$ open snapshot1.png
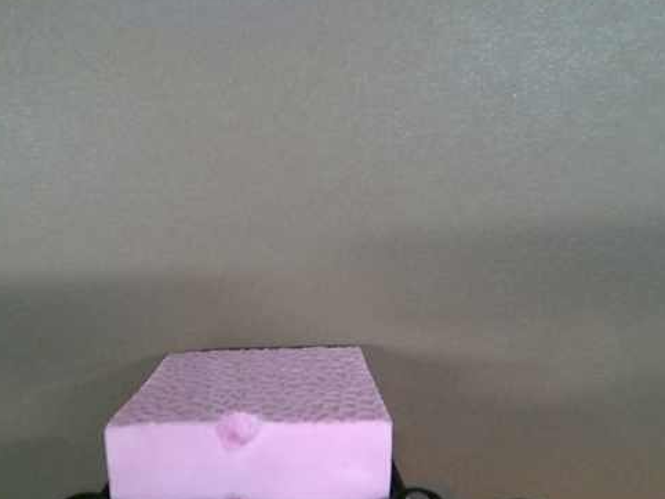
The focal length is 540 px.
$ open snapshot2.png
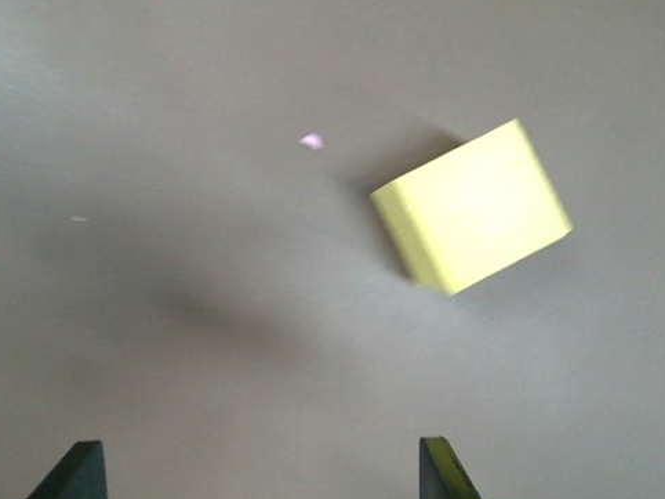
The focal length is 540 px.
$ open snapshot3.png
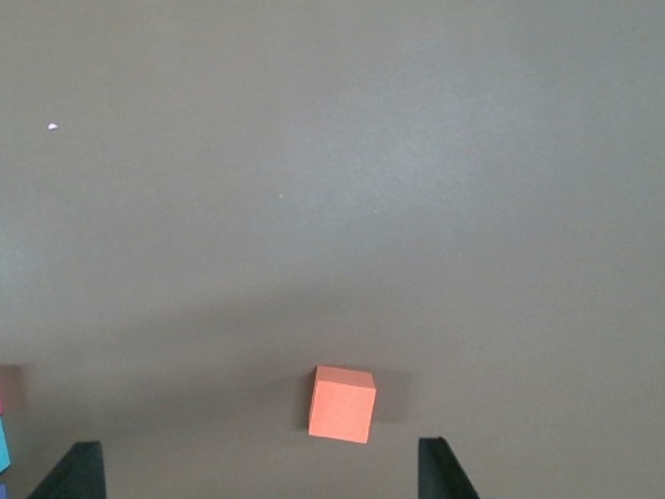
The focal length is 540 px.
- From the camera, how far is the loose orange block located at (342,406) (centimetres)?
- About 55.4 cm.
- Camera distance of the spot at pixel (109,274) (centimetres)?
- About 59.9 cm.
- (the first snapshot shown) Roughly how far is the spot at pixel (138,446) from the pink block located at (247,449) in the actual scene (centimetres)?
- About 2.2 cm.
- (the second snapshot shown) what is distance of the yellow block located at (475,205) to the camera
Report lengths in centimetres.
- About 25.4 cm.
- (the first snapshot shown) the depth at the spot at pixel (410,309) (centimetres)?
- About 17.5 cm.
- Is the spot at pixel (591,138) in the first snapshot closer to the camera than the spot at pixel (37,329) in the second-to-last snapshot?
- Yes.
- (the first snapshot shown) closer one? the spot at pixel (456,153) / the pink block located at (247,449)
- The pink block located at (247,449).
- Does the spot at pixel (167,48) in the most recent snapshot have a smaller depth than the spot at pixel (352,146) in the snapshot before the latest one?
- No.
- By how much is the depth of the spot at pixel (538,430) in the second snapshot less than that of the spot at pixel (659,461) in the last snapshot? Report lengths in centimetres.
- 30.8 cm.
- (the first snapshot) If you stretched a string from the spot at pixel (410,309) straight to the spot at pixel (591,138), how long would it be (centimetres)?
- About 7.8 cm.
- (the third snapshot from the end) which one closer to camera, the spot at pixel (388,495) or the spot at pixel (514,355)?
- The spot at pixel (388,495).
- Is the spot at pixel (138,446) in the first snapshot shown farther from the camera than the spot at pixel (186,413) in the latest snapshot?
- No.
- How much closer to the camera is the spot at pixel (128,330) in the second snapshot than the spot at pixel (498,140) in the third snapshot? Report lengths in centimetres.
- 31.1 cm.
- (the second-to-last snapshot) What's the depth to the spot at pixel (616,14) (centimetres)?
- About 31.9 cm.
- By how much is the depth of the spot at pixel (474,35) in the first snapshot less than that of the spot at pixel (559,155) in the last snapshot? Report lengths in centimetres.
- 43.6 cm.
